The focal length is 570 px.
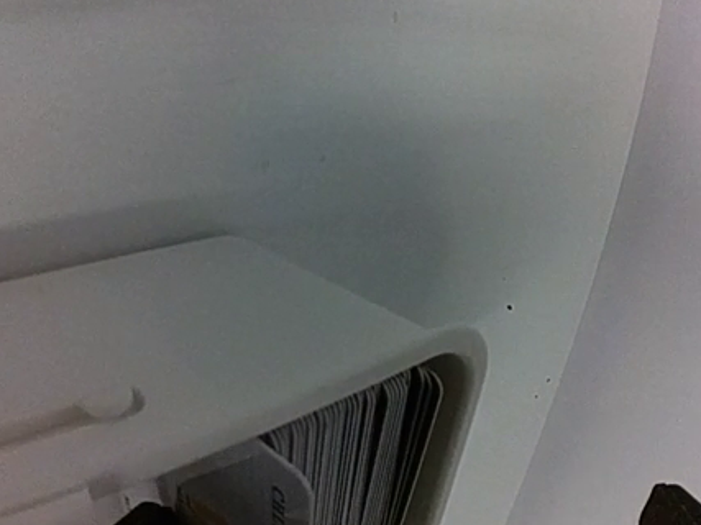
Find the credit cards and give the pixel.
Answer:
(357, 489)

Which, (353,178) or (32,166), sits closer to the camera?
(32,166)

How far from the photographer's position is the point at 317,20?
0.12m

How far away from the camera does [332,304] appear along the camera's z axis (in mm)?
97

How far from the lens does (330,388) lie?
0.07 meters

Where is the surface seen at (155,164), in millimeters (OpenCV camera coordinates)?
(-39, -19, 106)

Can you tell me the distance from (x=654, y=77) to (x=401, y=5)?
20.2cm

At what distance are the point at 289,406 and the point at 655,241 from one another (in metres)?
0.28

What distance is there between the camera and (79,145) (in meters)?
0.09

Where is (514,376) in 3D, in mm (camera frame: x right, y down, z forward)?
(81, 57, 267)

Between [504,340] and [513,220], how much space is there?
0.06m

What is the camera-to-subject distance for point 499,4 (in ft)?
0.49

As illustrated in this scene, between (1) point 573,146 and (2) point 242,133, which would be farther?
(1) point 573,146

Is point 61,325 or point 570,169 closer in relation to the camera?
point 61,325

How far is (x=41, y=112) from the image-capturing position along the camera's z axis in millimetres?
87

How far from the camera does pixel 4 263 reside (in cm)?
9.2

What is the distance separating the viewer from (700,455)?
0.29 metres

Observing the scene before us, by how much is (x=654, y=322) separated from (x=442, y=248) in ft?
0.63

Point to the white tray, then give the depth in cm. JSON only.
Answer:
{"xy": [217, 333], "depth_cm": 8.4}
